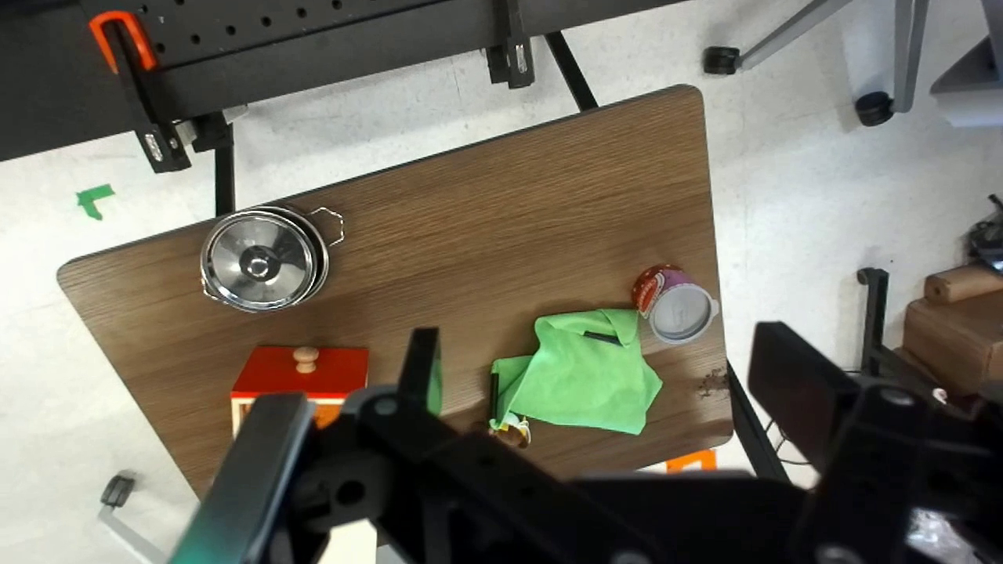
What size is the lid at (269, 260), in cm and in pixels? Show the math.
Real size ≈ 9.5 cm
Opposite edges: (202, 260), (316, 260)
Size in the image = 316 - 202 = 114 px
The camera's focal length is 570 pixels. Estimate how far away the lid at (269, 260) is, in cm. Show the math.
Distance = focal length * real size / size in the image = 570 * 9.5 / 114 = 47.5 cm
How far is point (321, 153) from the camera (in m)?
1.156
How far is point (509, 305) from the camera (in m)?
0.595
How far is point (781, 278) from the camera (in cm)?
146.8
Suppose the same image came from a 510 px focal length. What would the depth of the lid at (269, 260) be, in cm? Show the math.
Distance = focal length * real size / size in the image = 510 * 9.5 / 114 = 42.5 cm
